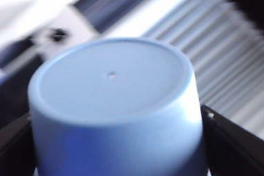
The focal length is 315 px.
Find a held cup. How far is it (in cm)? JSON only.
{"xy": [115, 116], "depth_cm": 8.9}
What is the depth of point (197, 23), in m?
2.545
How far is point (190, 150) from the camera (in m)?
0.100
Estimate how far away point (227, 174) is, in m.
0.105
